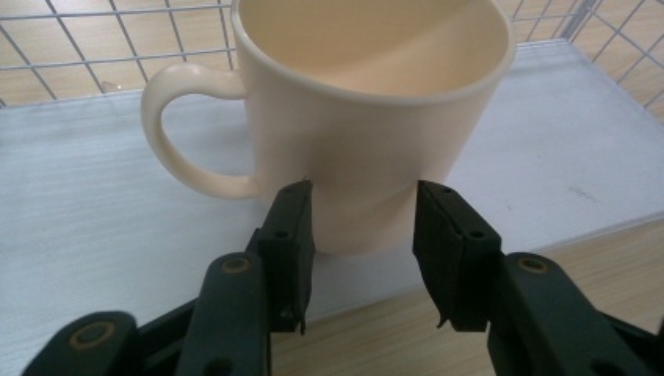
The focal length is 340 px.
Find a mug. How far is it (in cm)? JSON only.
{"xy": [346, 129], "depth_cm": 9.5}
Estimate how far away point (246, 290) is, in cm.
6.2
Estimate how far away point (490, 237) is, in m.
0.071
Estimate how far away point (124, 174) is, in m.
0.167
